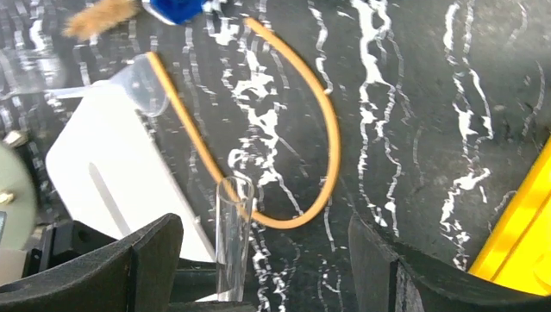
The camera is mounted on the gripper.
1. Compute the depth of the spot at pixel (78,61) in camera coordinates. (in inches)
18.0 in
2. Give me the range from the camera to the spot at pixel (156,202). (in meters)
0.418 m
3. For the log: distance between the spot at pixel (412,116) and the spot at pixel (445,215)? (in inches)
2.9 in
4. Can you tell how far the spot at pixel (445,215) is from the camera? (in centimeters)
25.6 cm
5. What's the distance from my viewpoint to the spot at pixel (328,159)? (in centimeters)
29.8 cm
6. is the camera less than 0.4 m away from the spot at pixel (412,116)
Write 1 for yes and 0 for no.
1
